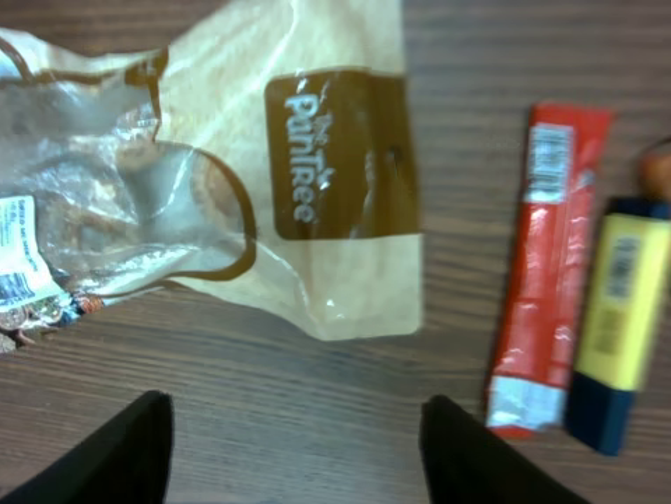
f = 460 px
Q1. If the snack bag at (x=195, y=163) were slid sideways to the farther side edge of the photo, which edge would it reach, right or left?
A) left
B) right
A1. B

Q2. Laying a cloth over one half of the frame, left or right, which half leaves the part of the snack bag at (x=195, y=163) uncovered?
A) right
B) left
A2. A

